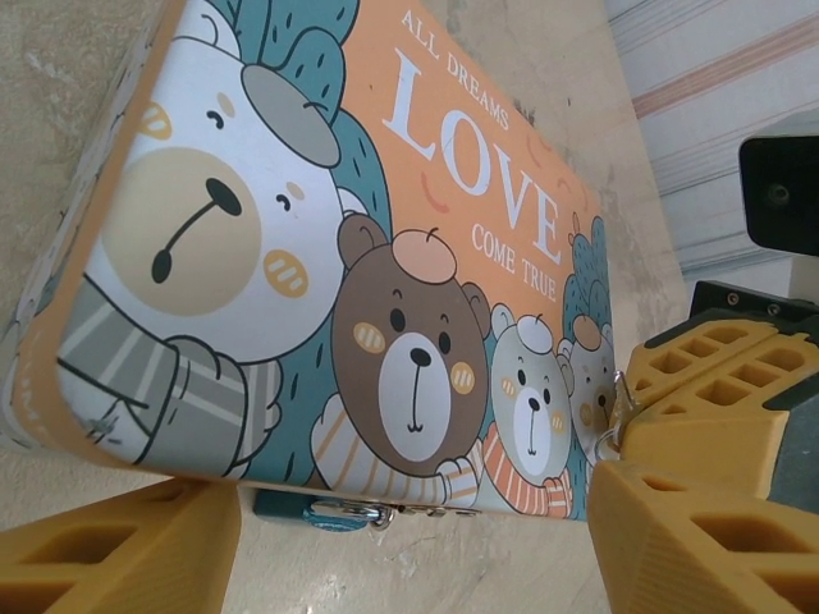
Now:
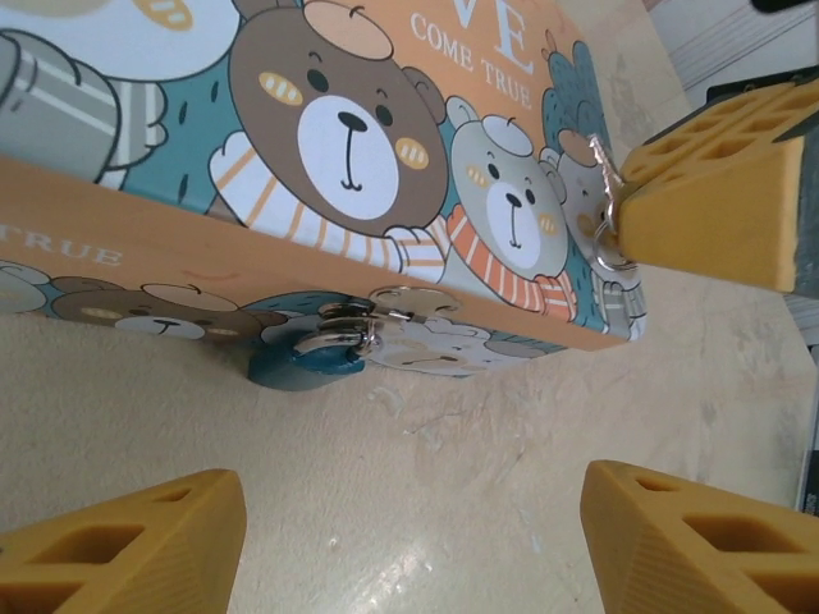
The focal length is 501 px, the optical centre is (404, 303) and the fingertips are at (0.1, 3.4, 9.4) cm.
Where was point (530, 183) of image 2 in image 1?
[548, 381]
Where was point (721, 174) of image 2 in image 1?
[718, 425]
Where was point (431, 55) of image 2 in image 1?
[485, 264]
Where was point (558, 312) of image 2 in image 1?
[557, 512]
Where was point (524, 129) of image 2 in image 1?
[547, 324]
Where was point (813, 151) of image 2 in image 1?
[793, 423]
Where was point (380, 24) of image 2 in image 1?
[449, 243]
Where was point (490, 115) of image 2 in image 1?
[524, 316]
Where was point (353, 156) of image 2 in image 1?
[418, 395]
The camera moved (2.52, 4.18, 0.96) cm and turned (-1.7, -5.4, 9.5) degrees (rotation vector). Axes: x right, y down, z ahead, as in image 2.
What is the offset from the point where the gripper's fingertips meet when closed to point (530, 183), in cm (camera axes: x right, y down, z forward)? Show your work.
In image 1: (548, 381)
Lens distortion: small
With the camera's turn undone = (548, 381) rotated by (1.7, 5.4, -9.5) degrees = (610, 339)
Disparity in y = 339 − 183 = 156 px
Pixels from centre = 339 − 303 = 36 px
Depth = (focal length × move down − pixels from centre × move ahead) ÷ disparity = (501 × 4.18 − 36 × 0.96) ÷ 156 = (2094.18 − 34.56) ÷ 156 = 2059.62 ÷ 156 = 13.2 cm
Right of the camera = (x − centre x) × depth ÷ focal length = (530 − 404) × 13.2 ÷ 501 = 3.3 cm
Down from the camera = (y − centre y) × depth ÷ focal length = (183 − 303) × 13.2 ÷ 501 = -3.2 cm
Offset = (right, down, depth) − fingertips = (3.3, -3.2, 13.2) − (0.1, 3.4, 9.4) = (3.2, -6.6, 3.8) cm
Between the fingers? no
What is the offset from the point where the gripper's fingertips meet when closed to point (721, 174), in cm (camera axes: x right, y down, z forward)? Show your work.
In image 1: (718, 425)
Lens distortion: small
With the camera's turn undone = (718, 425) rotated by (1.7, 5.4, -9.5) degrees = (802, 356)
Disparity in y = 356 − 174 = 182 px
Pixels from centre = 356 − 303 = 53 px
Depth = (focal length × move down − pixels from centre × move ahead) ÷ disparity = (501 × 4.18 − 53 × 0.96) ÷ 182 = (2094.18 − 50.88) ÷ 182 = 2043.3 ÷ 182 = 11.2 cm
Right of the camera = (x − centre x) × depth ÷ focal length = (721 − 404) × 11.2 ÷ 501 = 7.1 cm
Down from the camera = (y − centre y) × depth ÷ focal length = (174 − 303) × 11.2 ÷ 501 = -2.9 cm
Offset = (right, down, depth) − fingertips = (7.1, -2.9, 11.2) − (0.1, 3.4, 9.4) = (7.0, -6.3, 1.8) cm
Between the fingers? no
